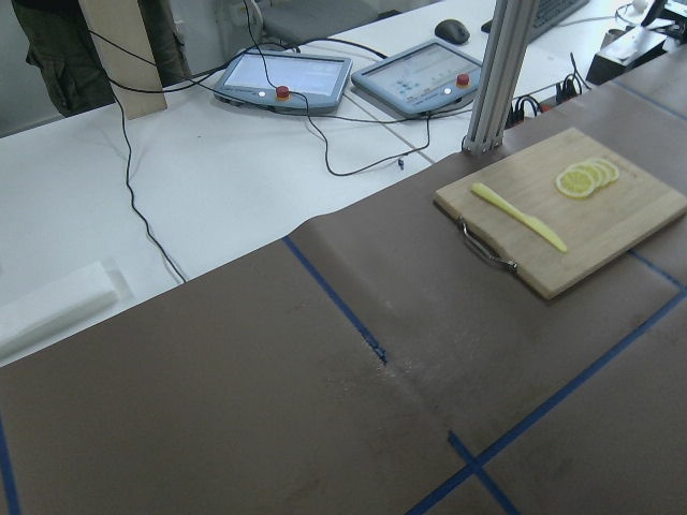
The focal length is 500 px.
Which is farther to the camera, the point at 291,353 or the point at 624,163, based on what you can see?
the point at 624,163

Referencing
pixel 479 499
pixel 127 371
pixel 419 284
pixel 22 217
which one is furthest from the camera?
pixel 22 217

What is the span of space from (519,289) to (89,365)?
1.807ft

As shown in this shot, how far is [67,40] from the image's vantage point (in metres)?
1.267

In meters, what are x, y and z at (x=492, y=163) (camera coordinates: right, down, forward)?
(0.249, -0.163, 0.839)

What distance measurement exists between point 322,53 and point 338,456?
3.565 feet

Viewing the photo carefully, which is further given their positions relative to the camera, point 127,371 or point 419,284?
point 419,284

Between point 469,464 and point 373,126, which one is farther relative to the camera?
point 373,126

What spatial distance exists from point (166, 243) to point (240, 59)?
600 mm

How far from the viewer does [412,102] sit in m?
1.122

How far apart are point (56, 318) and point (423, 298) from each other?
1.745 ft

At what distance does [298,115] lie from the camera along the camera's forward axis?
1.132 meters

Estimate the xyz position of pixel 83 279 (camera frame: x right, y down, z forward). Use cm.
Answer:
(-40.4, 3.0, 77.2)

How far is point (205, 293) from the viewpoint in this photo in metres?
0.664

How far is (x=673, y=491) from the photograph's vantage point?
500 millimetres

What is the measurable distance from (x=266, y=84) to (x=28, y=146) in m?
0.526

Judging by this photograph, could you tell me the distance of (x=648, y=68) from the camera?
42.77 inches

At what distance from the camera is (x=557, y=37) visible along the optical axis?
140.4 cm

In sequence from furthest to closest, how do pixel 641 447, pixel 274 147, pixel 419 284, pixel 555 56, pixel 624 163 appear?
pixel 555 56
pixel 274 147
pixel 624 163
pixel 419 284
pixel 641 447

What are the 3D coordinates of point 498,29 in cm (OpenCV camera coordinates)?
(21.9, -32.8, 70.8)

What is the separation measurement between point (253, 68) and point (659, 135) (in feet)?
2.905

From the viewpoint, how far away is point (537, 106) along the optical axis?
103.6 centimetres

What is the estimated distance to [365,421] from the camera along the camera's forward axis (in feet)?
1.800
